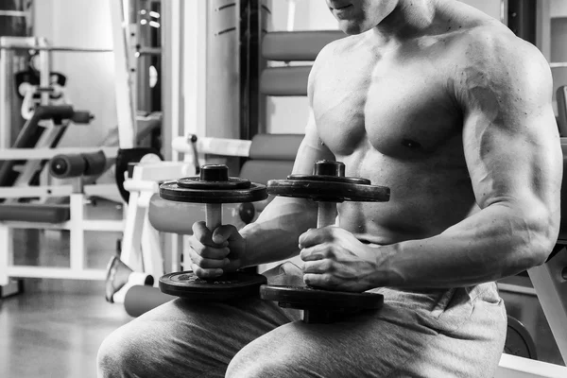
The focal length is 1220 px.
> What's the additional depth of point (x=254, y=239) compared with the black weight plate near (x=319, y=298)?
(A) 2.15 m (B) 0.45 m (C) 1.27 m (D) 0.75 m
(B)
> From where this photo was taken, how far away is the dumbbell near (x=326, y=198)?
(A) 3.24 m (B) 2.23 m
(B)
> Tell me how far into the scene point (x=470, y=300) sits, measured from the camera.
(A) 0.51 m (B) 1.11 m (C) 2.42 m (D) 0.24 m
(C)
